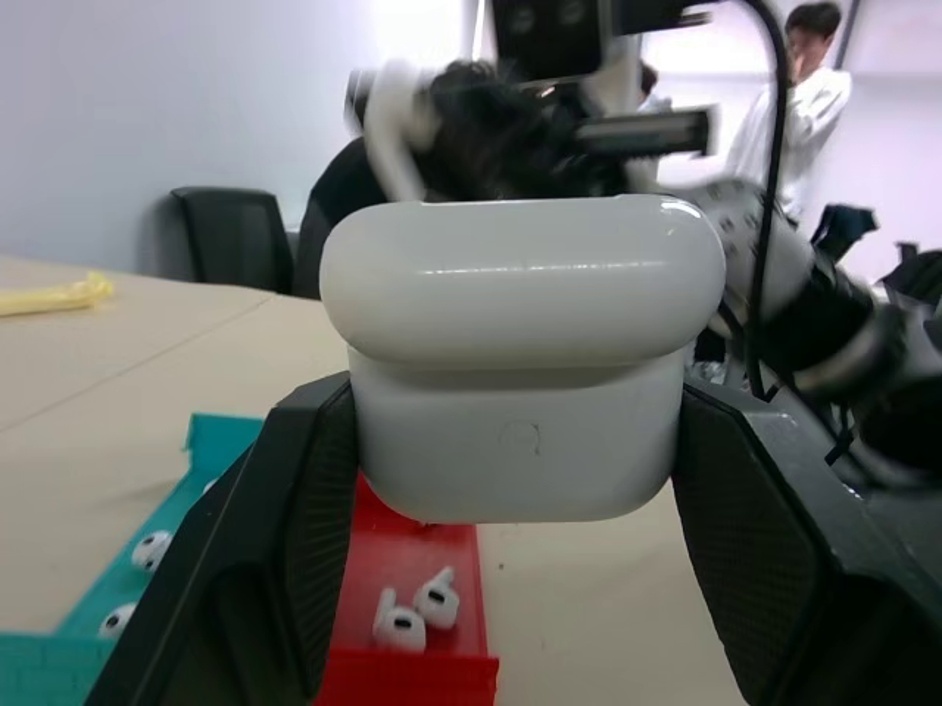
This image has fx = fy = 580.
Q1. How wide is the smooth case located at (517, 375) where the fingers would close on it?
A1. 49 mm

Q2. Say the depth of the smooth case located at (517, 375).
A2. 83 mm

